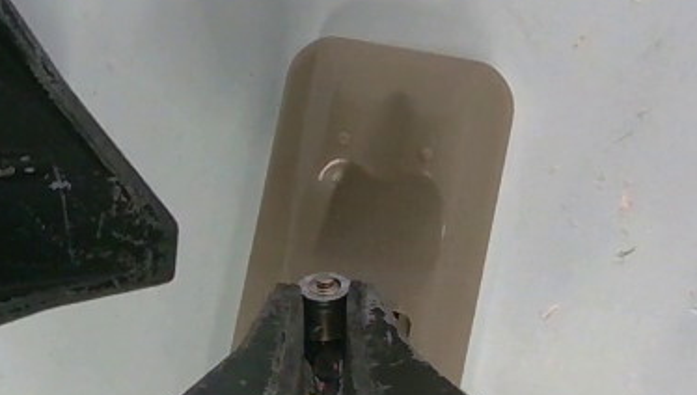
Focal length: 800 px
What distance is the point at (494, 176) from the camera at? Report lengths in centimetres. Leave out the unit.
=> 17.5
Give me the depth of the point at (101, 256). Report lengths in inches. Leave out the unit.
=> 5.4
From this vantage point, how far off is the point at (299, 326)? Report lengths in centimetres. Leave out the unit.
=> 12.0
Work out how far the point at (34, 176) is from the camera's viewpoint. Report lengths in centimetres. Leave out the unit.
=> 12.4
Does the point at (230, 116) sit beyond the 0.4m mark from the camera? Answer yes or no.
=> no
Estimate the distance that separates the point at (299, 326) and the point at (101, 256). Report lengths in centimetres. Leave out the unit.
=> 4.1
